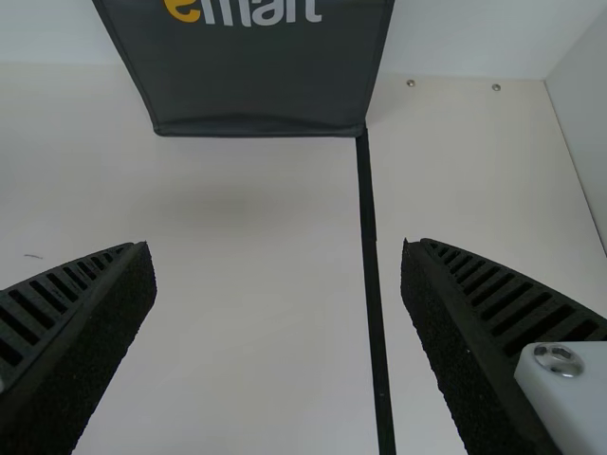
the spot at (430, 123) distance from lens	555 millimeters
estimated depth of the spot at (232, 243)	461 millimeters
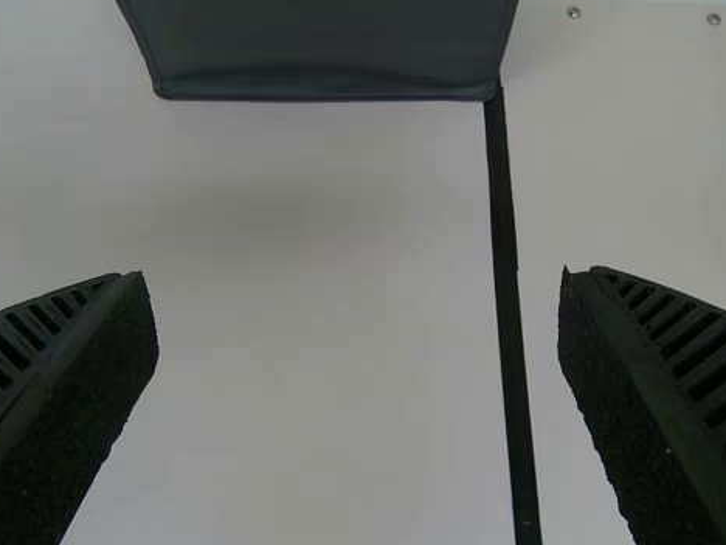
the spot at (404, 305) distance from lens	455 millimeters
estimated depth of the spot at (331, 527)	398 millimeters
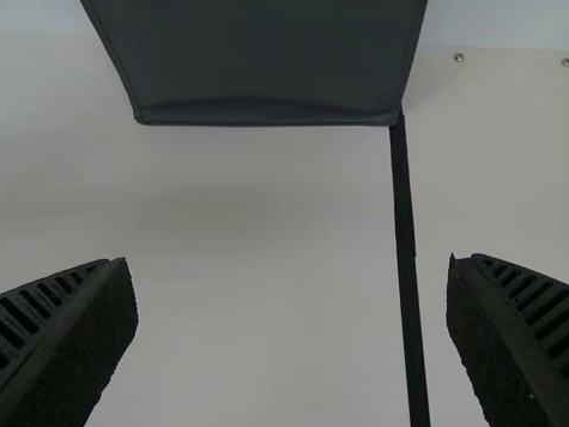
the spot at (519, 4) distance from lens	535 millimeters
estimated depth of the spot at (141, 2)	404 millimeters
